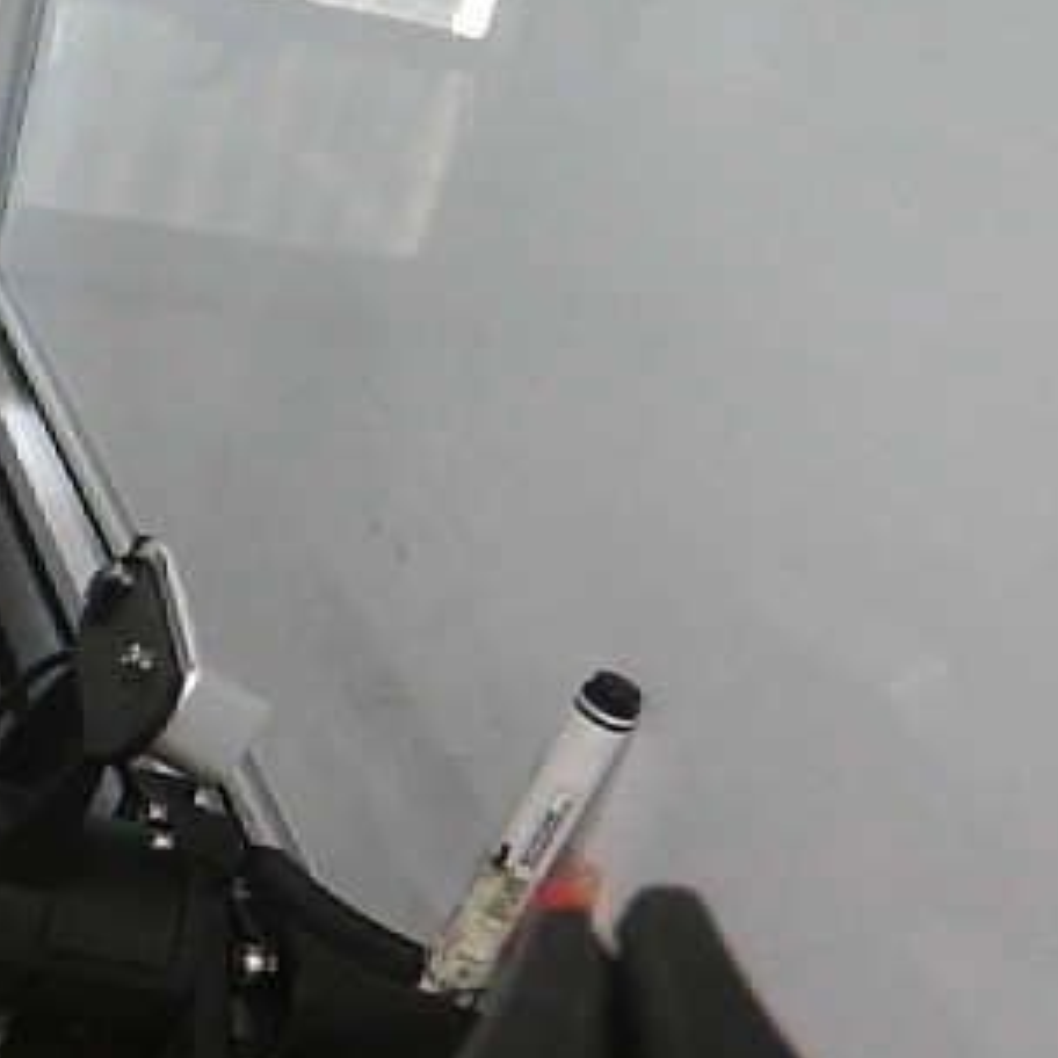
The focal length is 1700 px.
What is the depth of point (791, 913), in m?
0.367
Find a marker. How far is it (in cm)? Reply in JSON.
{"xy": [607, 704], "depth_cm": 42.0}
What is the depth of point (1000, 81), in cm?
32.5
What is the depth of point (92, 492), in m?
0.760
